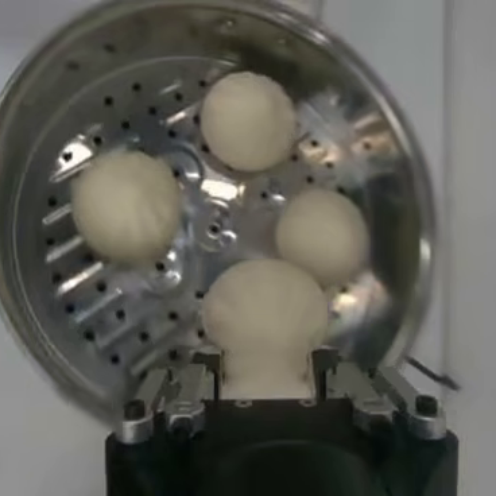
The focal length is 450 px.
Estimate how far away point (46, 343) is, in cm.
27.9
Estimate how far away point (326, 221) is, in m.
0.315
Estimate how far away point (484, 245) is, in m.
0.538
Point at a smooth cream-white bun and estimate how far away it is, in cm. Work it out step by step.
Position in the image: (248, 109)
Edge pixels: (248, 73), (248, 171)
Apparent size = 171 − 73 = 98 px
Physical size ≈ 7.2 cm
Distance = focal length × physical size ÷ apparent size = 450 × 7.2 ÷ 98 = 33.1 cm
